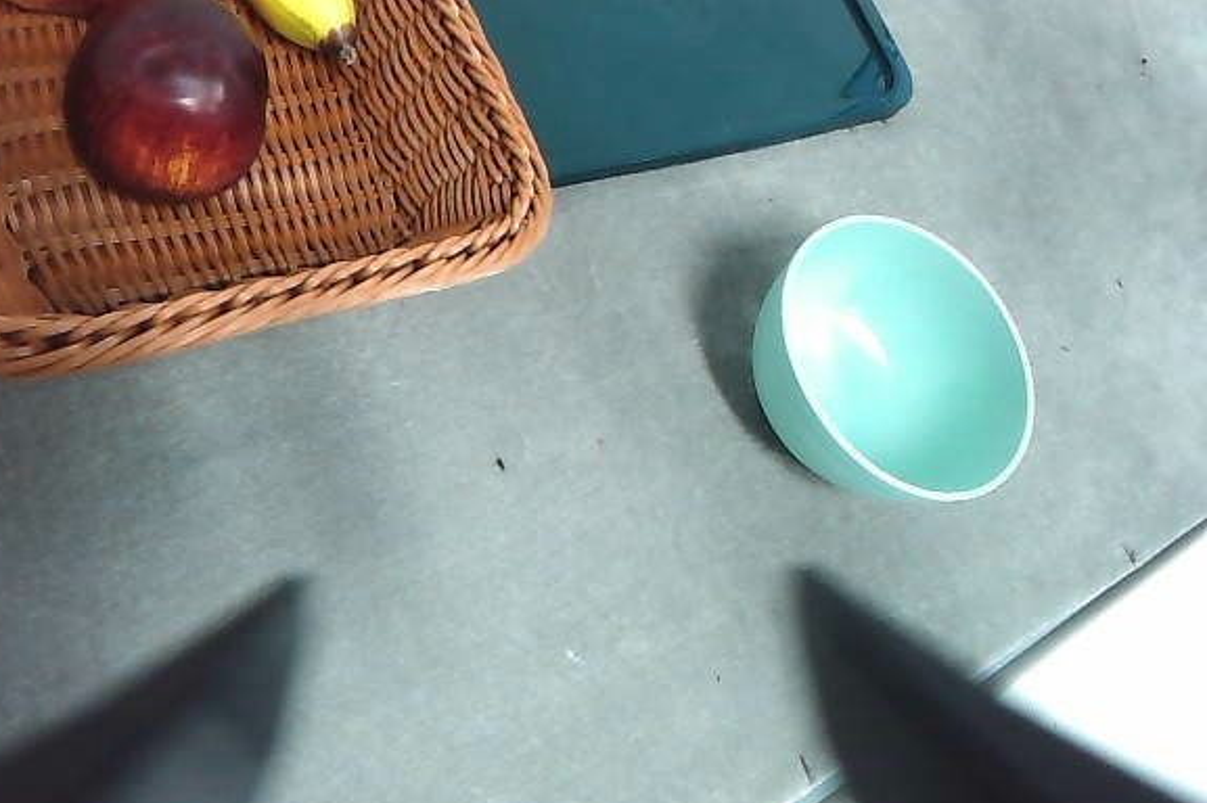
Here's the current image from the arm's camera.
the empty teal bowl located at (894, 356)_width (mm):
120
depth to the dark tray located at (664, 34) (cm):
46.4
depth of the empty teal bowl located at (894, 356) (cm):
43.8
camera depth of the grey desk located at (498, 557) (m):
0.338
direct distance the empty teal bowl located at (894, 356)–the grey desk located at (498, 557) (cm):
21.5
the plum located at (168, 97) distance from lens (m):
0.281
